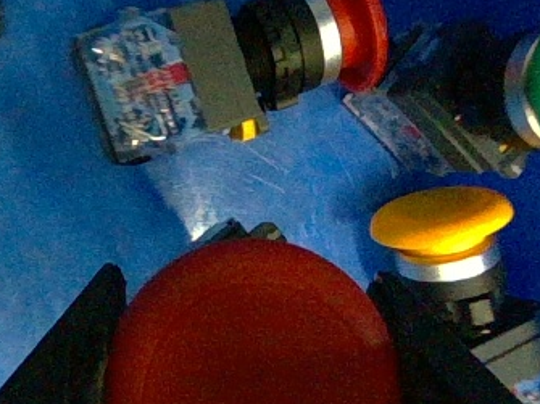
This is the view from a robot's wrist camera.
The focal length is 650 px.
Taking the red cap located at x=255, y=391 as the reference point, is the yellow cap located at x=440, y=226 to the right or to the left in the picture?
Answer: right
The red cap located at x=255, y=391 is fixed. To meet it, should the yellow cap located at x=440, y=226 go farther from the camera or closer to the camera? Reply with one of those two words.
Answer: closer
